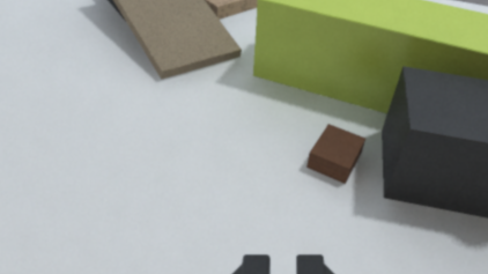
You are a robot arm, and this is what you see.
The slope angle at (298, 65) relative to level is 90 deg.
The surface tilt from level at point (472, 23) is 0 deg.
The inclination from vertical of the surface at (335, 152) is 90 deg.
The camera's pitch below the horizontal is 43 deg.
